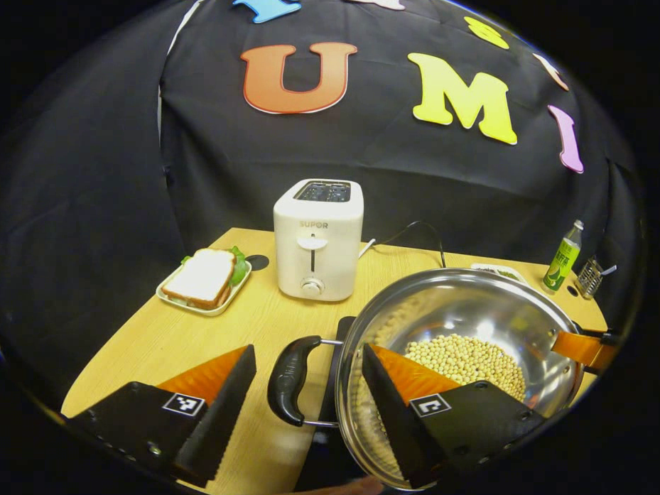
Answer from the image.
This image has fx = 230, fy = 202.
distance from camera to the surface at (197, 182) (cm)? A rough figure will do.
54 cm.
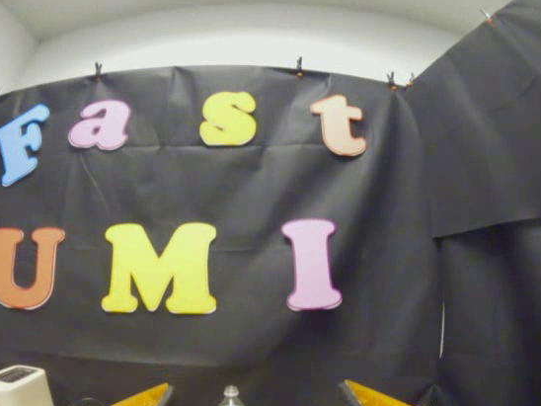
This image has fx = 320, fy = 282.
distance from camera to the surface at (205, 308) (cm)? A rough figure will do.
87 cm.
